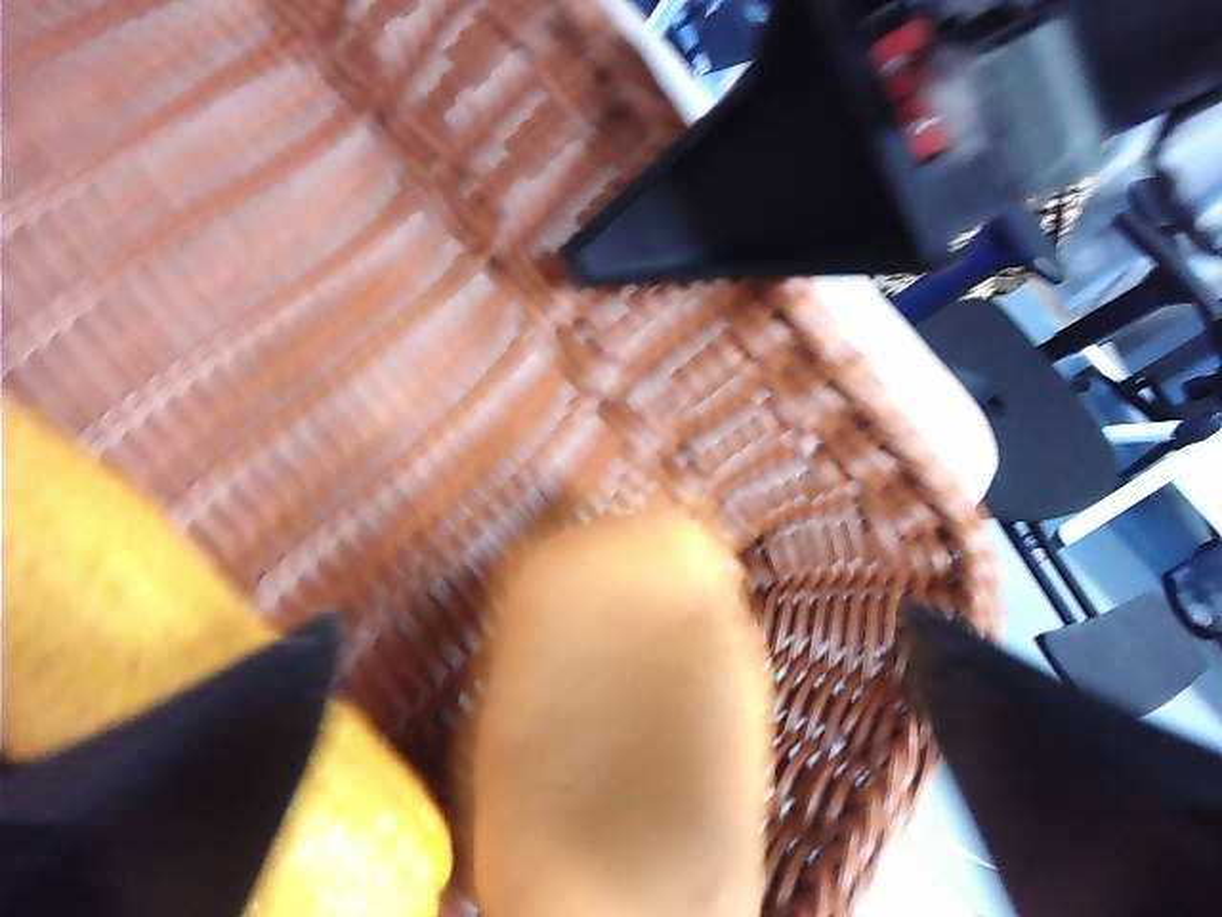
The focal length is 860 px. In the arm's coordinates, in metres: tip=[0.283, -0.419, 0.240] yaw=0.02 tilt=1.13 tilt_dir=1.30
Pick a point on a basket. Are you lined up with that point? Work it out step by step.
Basket: at (291, 300)
Going straight down, the gripper lands at: (486, 745)
Gap right in the image ≈ -0.060 m
Gap up in the image ≈ 0.109 m
Image right, in the arm's axes = (cos(yaw), sin(yaw)) = (cos(0.02), sin(0.02)) = (1.000, 0.020)
Image up, in the arm's axes = (-sin(yaw), cos(yaw)) = (-0.020, 1.000)
Move = gap right × image right + gap up × image up = -0.060 × (1.000, 0.020) + 0.109 × (-0.020, 1.000) = (-0.062, 0.108) m
Target = tip + move = (0.283, -0.419) + (-0.062, 0.108) = (0.221, -0.311) m
Distance to move = √((-0.062)² + 0.108²) = 0.125 m
Lined up (within 0.02 m)? 0.125 ≥ 0.02, so no
